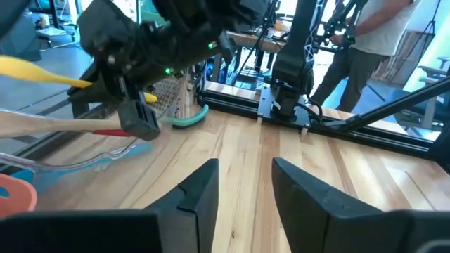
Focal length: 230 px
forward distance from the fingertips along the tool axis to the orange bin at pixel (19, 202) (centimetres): 6.1
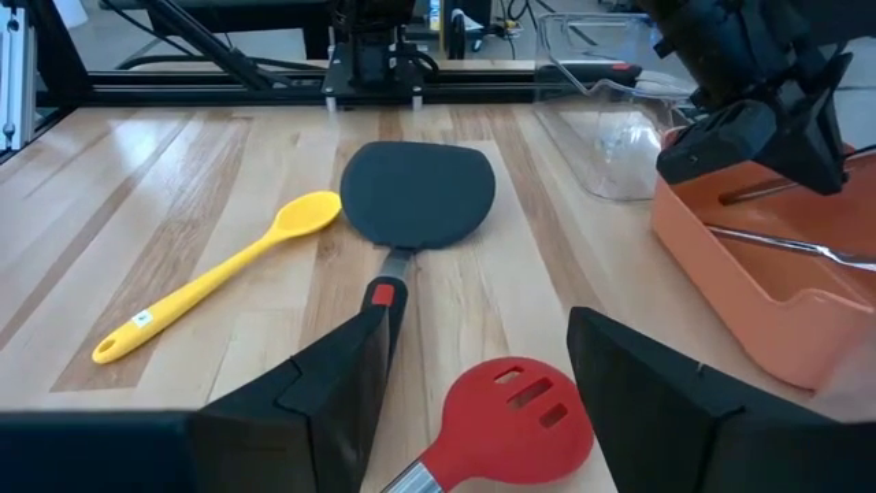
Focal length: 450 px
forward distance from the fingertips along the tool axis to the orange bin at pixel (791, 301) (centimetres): 11.4
